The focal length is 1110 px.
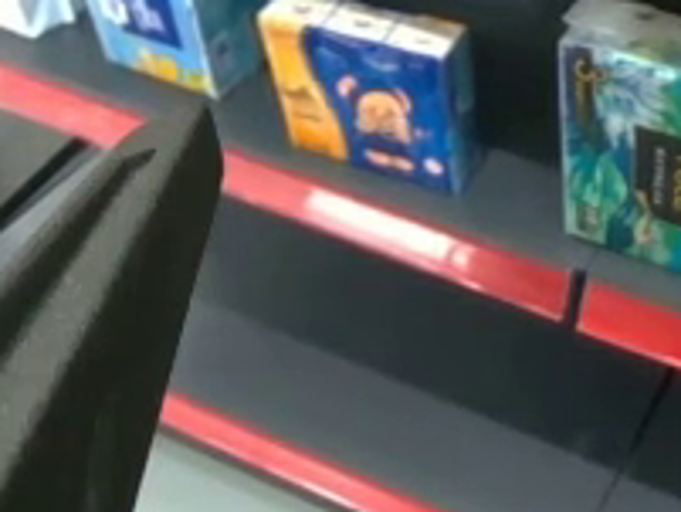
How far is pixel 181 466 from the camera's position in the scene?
1266 millimetres

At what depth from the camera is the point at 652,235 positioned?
76.1cm

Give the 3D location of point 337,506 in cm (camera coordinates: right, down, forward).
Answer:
(0.1, 25.7, 119.3)

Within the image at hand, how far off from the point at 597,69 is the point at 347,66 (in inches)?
8.13

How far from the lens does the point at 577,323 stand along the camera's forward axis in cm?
79.6

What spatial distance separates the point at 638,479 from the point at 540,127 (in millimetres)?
373

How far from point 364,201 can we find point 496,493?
0.352 m

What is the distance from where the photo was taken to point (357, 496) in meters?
1.108

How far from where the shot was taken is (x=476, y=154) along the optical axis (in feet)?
2.850

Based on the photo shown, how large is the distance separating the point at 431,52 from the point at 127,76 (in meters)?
0.339

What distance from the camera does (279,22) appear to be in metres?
0.826

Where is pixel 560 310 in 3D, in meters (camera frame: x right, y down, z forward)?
(0.159, 0.040, 0.801)

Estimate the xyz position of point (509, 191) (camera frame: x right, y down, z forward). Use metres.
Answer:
(0.129, -0.049, 0.848)

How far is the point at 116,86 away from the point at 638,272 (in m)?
0.484

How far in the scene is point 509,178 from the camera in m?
0.861

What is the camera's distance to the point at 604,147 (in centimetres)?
72.8

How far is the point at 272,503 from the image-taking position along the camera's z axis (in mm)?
1213
